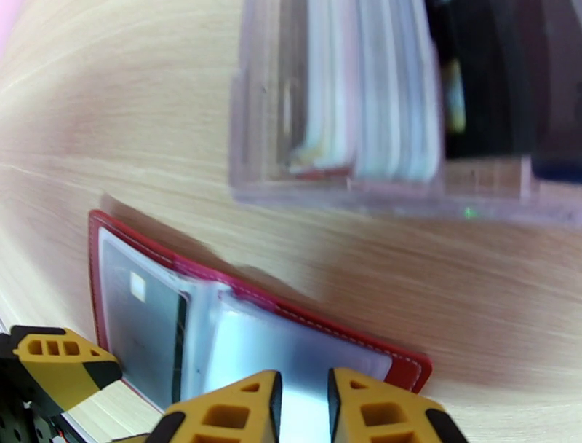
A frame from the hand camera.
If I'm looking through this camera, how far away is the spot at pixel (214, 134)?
approximately 10.2 cm
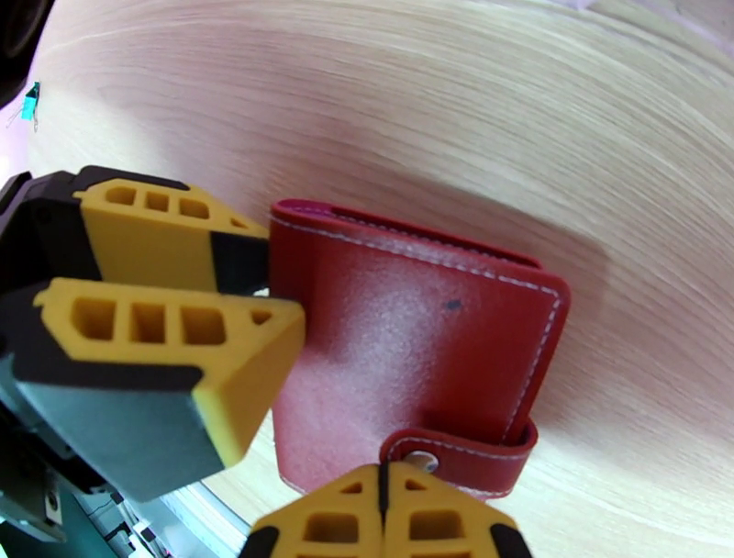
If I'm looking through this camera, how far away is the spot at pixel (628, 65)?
approximately 5.8 cm
